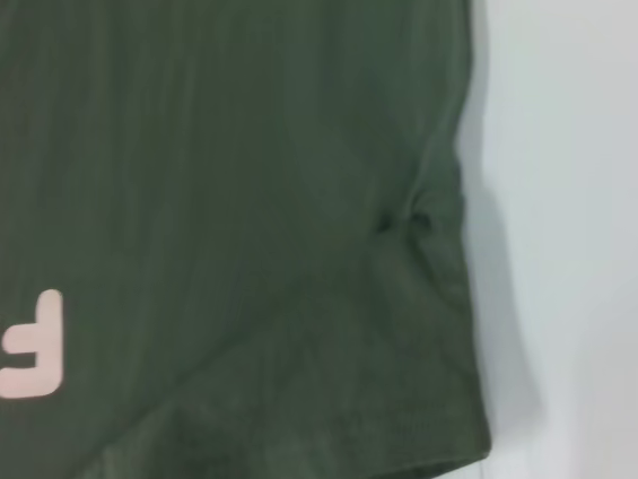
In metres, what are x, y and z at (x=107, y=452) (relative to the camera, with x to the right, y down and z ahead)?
(-0.088, 0.089, 0.289)

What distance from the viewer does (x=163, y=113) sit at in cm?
31.7

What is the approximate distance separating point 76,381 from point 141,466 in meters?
0.049

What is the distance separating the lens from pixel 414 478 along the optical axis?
0.251 meters

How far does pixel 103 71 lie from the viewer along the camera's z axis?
33.1cm

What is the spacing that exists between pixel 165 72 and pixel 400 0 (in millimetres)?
112

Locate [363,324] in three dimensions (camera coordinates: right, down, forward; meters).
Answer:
(0.017, 0.033, 0.267)

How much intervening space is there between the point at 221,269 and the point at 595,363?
151 mm

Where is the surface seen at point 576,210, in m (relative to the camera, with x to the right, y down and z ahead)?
(0.096, -0.011, 0.254)

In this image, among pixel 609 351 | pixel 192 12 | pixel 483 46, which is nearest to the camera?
pixel 609 351

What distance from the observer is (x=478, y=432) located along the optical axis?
0.247 metres

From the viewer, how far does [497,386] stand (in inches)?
9.83

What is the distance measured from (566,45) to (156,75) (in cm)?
18.0

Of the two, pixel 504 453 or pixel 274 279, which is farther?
pixel 274 279

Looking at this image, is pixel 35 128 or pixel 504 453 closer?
pixel 504 453

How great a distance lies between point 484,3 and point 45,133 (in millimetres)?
211

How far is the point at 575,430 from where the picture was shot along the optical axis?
0.239 m

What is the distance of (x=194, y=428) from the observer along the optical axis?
280 mm

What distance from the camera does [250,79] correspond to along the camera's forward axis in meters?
0.307

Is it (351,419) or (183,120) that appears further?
(183,120)

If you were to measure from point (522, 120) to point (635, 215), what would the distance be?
5.5 centimetres

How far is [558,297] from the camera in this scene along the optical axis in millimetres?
250

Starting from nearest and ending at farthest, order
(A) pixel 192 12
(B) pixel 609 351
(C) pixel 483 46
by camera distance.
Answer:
(B) pixel 609 351 → (C) pixel 483 46 → (A) pixel 192 12
